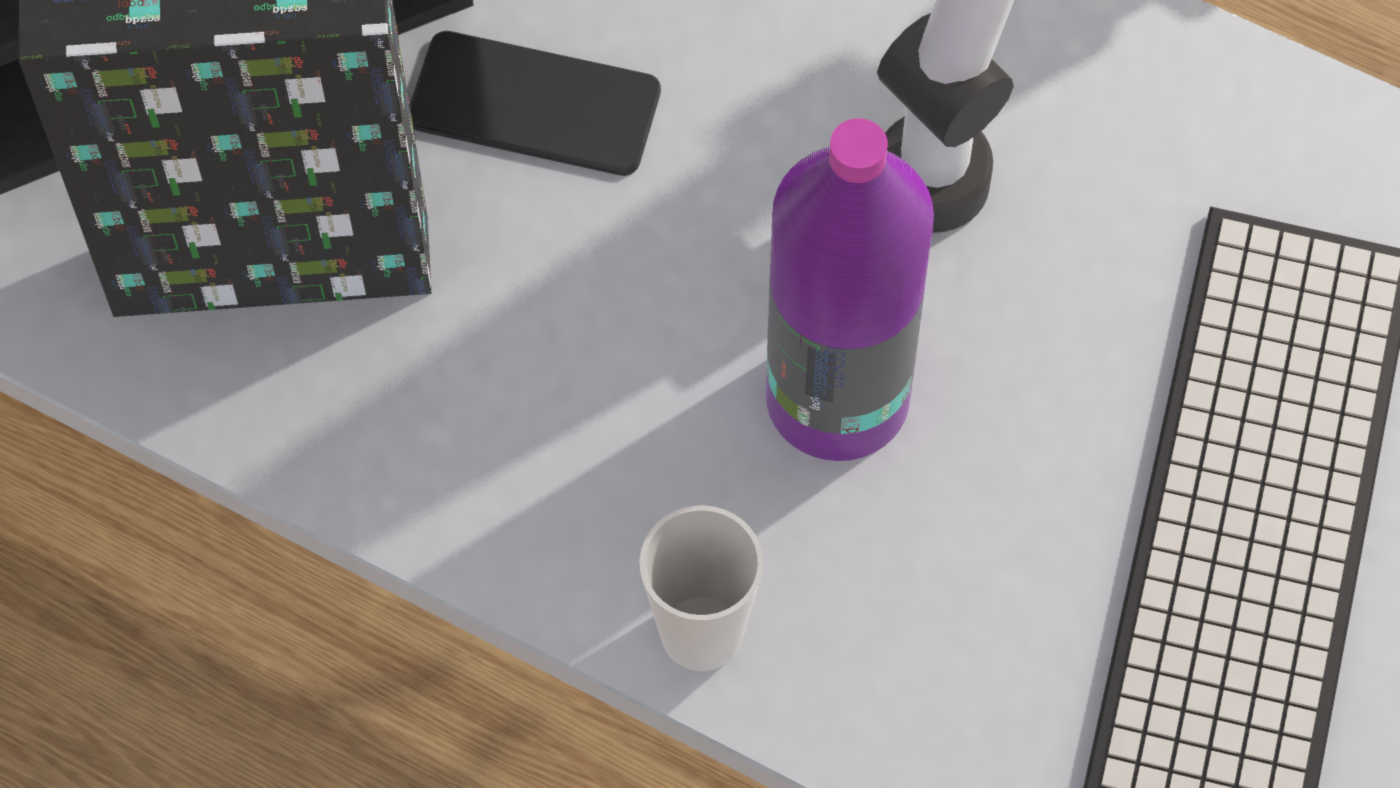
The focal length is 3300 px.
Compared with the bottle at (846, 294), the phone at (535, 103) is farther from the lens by 0.30 m.
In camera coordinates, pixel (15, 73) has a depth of 2.09 m.
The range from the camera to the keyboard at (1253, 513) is 1.95 m.
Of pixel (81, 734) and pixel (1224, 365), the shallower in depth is pixel (1224, 365).
